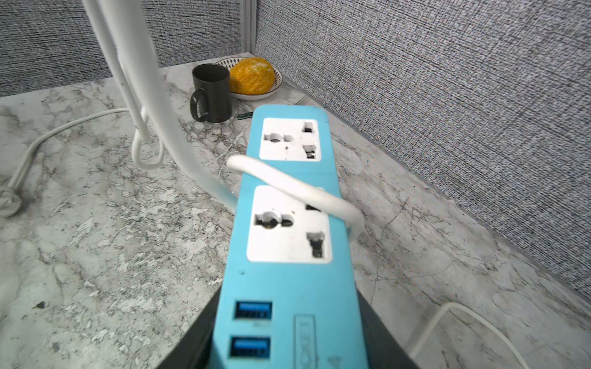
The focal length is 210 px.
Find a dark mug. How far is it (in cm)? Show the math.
Pixel: (212, 93)
Edges: (193, 93), (230, 93)
Apparent size = 230 − 193 = 37 px
Physical size ≈ 8.1 cm
Depth = focal length × physical size ÷ apparent size = 210 × 8.1 ÷ 37 = 46.0 cm
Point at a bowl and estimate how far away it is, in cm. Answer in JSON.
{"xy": [275, 86], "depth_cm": 60.6}
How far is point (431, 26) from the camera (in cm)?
38.8
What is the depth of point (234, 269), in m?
0.074
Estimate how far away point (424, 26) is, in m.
0.396
